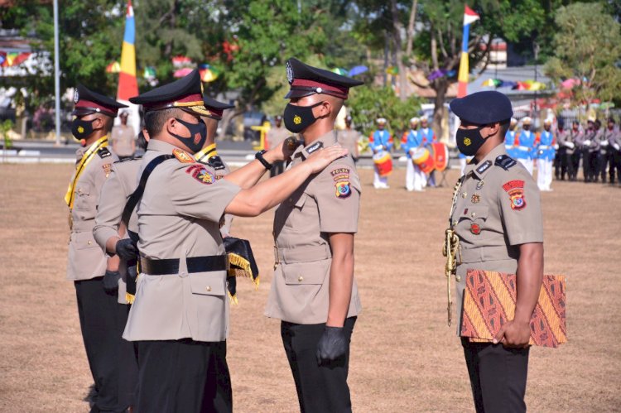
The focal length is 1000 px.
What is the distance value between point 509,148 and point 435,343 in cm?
2010

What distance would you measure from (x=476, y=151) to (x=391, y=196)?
19.4m

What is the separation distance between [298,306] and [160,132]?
3.29ft

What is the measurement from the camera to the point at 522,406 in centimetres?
454

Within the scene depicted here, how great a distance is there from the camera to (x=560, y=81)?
4616 cm

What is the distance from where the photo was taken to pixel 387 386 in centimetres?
718

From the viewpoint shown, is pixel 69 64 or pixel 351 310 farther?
pixel 69 64

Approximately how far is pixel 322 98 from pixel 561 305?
147 centimetres

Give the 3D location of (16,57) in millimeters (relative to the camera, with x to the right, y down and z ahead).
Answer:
(-15417, -7828, 52438)

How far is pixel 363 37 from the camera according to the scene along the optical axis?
6988 cm

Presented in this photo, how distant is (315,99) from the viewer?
15.2 feet

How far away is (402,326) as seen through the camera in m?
9.15

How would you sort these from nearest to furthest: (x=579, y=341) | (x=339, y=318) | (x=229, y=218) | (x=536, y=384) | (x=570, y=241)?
(x=339, y=318) → (x=229, y=218) → (x=536, y=384) → (x=579, y=341) → (x=570, y=241)

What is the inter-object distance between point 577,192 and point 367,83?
34.4 m

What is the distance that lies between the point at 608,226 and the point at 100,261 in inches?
517

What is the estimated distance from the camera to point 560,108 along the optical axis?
43750 millimetres

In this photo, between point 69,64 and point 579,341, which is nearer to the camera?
point 579,341

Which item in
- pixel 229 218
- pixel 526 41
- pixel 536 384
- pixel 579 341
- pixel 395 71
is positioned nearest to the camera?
pixel 229 218

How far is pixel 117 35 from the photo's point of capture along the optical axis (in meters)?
54.3

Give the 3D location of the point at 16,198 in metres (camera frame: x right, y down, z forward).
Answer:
(-6.49, -0.18, 22.08)

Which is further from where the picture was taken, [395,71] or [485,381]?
[395,71]

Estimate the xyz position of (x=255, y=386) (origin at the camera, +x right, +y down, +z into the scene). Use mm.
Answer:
(-398, 1298, 7211)

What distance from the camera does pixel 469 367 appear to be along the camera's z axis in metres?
4.73
